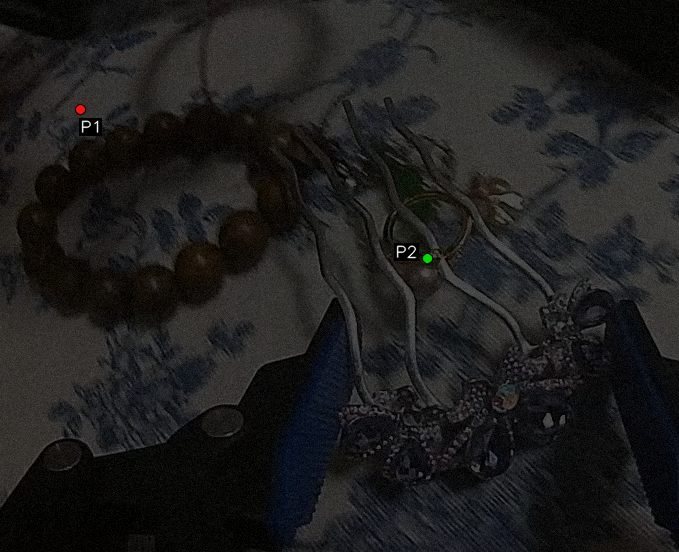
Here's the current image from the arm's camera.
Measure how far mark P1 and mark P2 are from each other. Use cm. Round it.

14 cm

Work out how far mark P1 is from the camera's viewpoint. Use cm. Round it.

19 cm

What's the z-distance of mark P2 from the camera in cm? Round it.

14 cm

